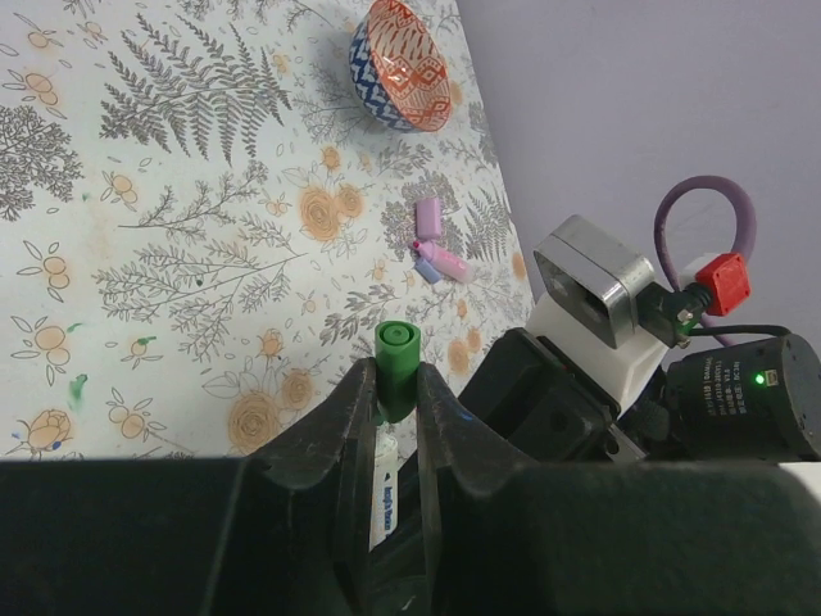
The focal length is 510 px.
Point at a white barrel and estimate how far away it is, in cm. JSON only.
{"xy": [386, 462], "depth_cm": 17.4}
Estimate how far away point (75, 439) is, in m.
0.245
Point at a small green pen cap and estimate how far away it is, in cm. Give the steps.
Location: (398, 336)
Endpoints: (397, 321), (397, 421)
Size in pixels = 421 - 321 = 100 px
True size ~ 3.0 cm
Depth = focal length * true size / size in pixels = 510 * 3.0 / 100 = 15.3 cm
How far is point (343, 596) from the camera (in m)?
0.075
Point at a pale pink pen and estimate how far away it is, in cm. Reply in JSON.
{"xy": [449, 263], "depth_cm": 52.1}
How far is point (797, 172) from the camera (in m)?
0.553
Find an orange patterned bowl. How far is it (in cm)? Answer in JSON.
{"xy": [398, 63], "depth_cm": 48.6}
